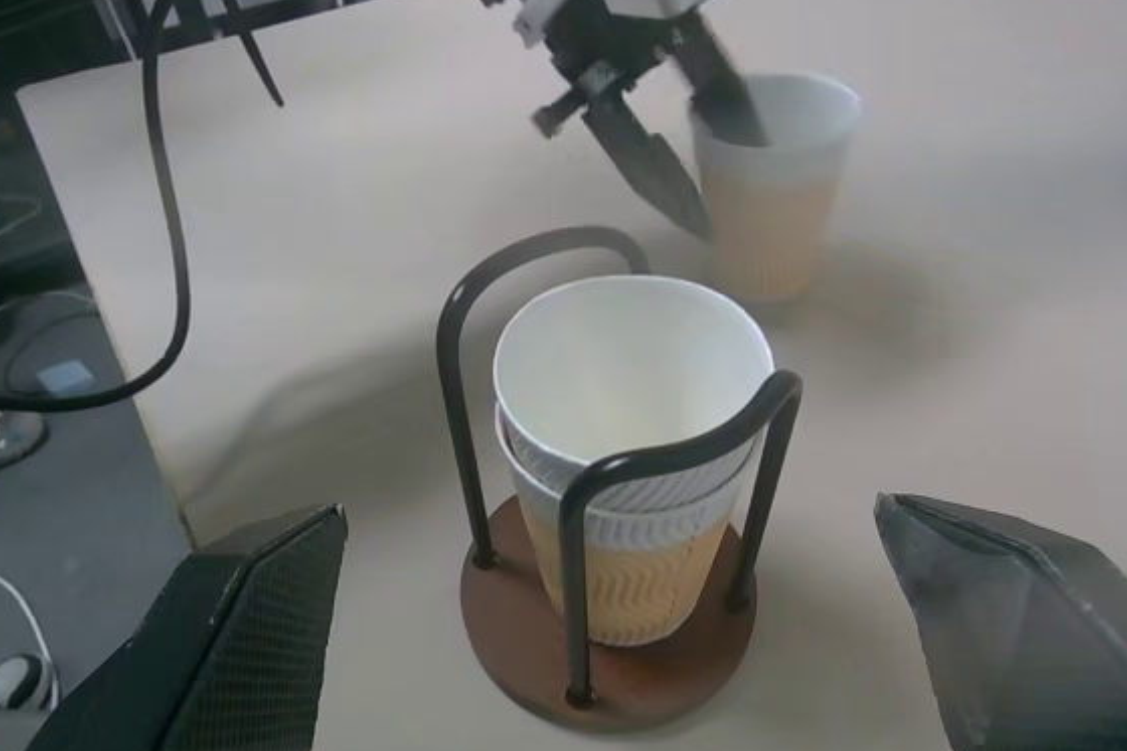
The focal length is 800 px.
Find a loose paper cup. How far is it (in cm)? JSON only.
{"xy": [783, 174], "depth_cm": 32.5}
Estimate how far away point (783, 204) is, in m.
0.34
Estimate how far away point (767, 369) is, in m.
0.20
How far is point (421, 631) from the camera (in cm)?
28.3
